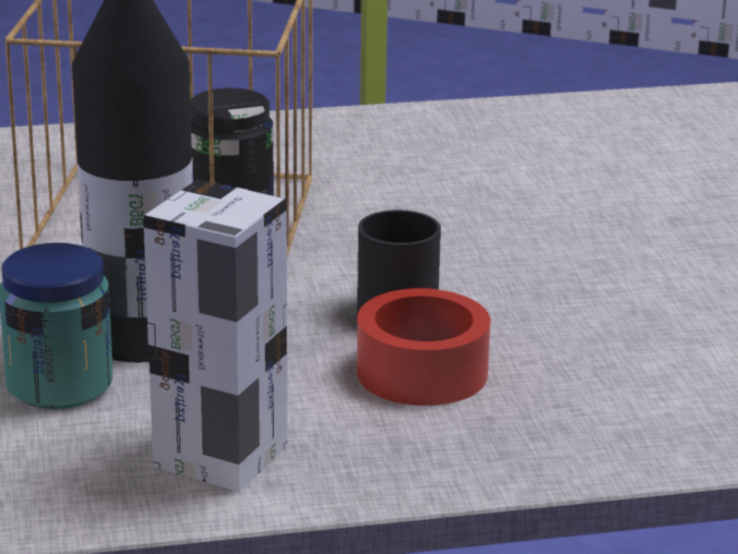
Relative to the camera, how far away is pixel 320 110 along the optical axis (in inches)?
81.34

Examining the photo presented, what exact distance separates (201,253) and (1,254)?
45.7 centimetres

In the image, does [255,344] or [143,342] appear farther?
[143,342]

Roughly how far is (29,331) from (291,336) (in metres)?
0.23

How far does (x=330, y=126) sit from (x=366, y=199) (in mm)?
181

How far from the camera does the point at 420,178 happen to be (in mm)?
1913

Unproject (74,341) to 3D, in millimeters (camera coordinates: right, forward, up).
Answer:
(-217, 1488, -47)

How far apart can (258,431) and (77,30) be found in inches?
138.78

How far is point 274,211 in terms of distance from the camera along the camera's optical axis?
4.497 ft

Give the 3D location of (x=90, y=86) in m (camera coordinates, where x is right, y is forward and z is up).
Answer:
(-0.205, 1.488, 0.140)

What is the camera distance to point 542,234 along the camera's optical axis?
5.919 feet

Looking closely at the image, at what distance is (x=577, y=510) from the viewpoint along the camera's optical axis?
1.41 metres

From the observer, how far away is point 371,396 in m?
1.54

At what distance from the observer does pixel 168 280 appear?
1.37 meters

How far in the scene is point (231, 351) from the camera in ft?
4.49

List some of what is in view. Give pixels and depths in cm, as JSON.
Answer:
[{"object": "jar", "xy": [55, 325], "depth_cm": 147.8}]

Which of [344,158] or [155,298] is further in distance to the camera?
[344,158]

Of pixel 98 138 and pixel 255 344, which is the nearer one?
pixel 255 344
